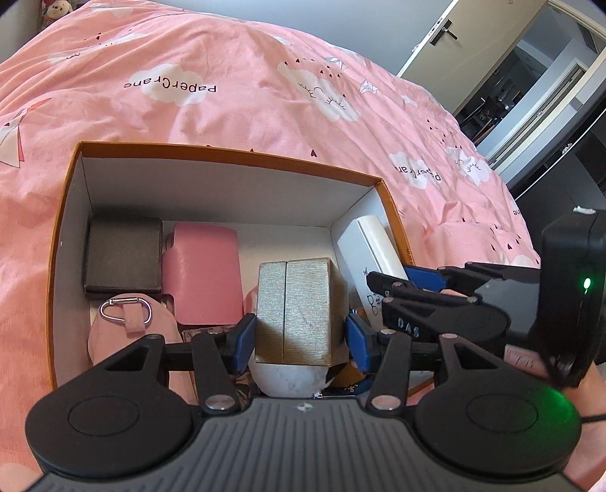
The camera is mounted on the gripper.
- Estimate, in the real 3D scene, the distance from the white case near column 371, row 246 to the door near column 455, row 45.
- About 2.243 metres.
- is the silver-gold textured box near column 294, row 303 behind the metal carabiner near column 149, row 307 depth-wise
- No.
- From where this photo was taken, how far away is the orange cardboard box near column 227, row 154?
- About 0.215 metres.
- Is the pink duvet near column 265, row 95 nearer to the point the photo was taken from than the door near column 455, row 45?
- Yes.
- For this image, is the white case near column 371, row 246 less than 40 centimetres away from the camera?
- Yes.
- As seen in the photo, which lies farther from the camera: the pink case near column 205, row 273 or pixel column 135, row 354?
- The pink case near column 205, row 273.
